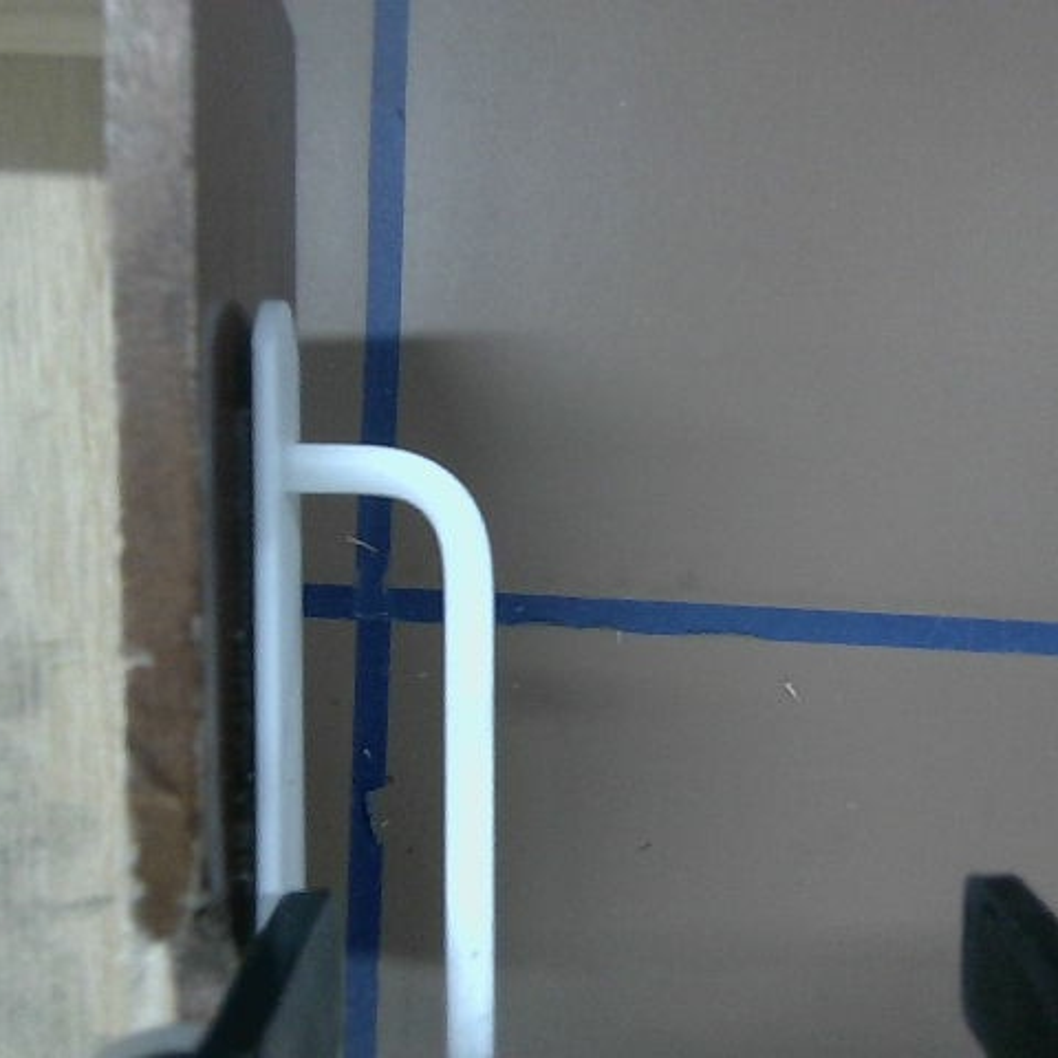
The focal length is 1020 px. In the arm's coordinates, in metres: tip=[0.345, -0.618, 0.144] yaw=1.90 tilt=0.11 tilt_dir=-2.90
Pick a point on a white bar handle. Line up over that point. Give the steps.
White bar handle: pixel (292, 468)
Where the gripper would land: (607, 733)
Offset right in the picture ≈ -0.052 m
Offset up in the picture ≈ 0.068 m
Picture right, in the arm's axes = (cos(yaw), sin(yaw)) = (cos(1.90), sin(1.90)) = (-0.323, 0.946)
Picture up, in the arm's axes = (-sin(yaw), cos(yaw)) = (-0.946, -0.323)
Move = offset right * picture right + offset up * picture up = -0.052 * (-0.323, 0.946) + 0.068 * (-0.946, -0.323) = (-0.048, -0.071) m
Goal = tip + move = (0.345, -0.618) + (-0.048, -0.071) = (0.297, -0.689) m
Distance to move = sqrt((-0.048)^2 + (-0.071)^2) = 0.086 m
Lined up before the move (within 0.02 m)? 0.086 >= 0.02, so no
